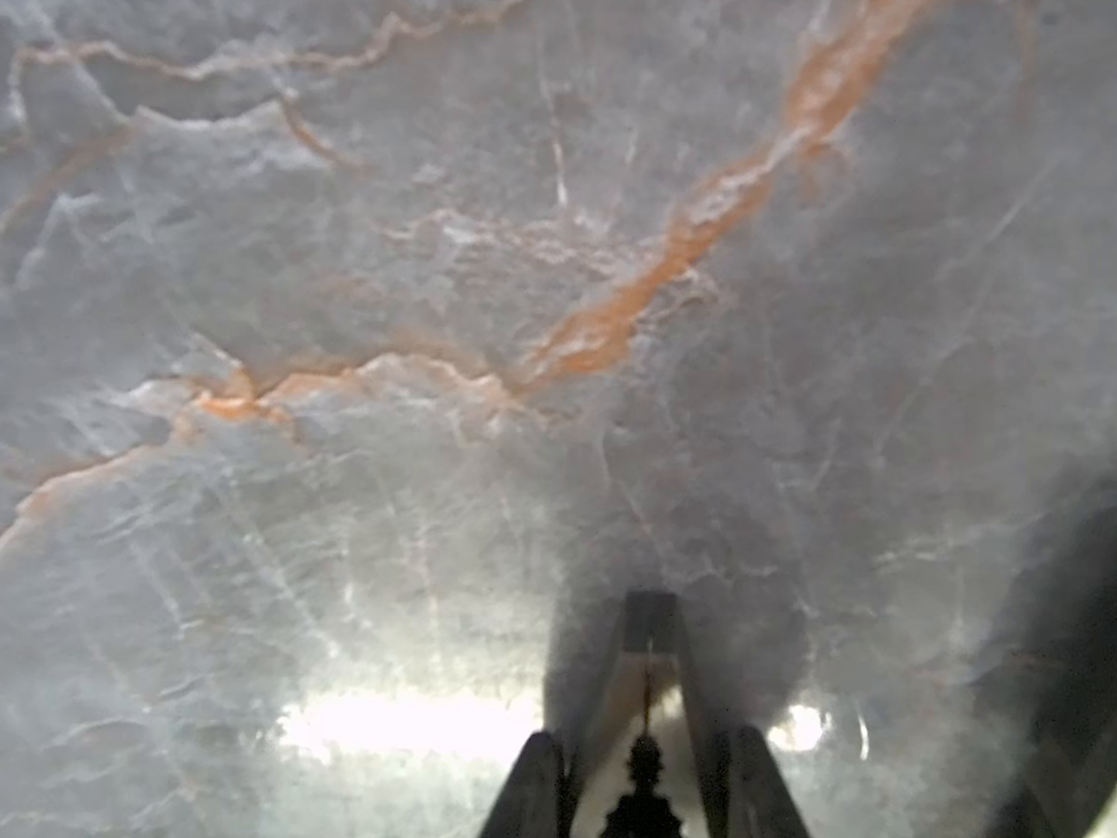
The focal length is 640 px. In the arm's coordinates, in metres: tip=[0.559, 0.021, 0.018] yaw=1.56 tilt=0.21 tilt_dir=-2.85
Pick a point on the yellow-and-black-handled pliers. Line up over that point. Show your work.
Yellow-and-black-handled pliers: at (639, 805)
Spot straight below the gripper: (636, 775)
Gap right in the picture ~ 0.001 m
Gap up in the picture ~ 0.006 m, ignoring height (the point only appears below the landing spot because of the viewpoint)
Picture right, in the arm's axes = (cos(yaw), sin(yaw)) = (cos(1.56), sin(1.56)) = (0.011, 1.000)
Picture up, in the arm's axes = (-sin(yaw), cos(yaw)) = (-1.000, 0.011)
Move = gap right * picture right + gap up * picture up = 0.001 * (0.011, 1.000) + 0.006 * (-1.000, 0.011) = (-0.006, 0.001) m
Goal = tip + move = (0.559, 0.021) + (-0.006, 0.001) = (0.553, 0.022) m
Distance to move = sqrt((-0.006)**2 + 0.001**2) = 0.006 m
Lined up before the move (within 0.02 m)? 0.006 < 0.02, so yes
